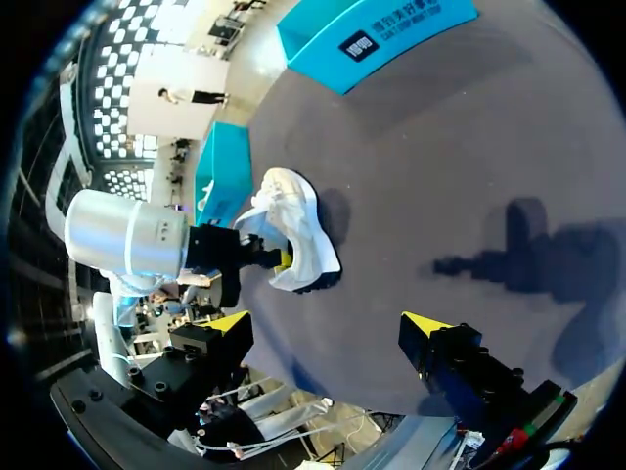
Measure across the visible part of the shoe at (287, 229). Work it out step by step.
Physical span ~ 24.2 cm
Edges: (261, 186), (322, 286)
Span in pixels = sqrt((322 - 261)**2 + (286 - 186)**2) = 117 px
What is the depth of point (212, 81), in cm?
353.9
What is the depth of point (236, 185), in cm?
58.3
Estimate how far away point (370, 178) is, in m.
0.322
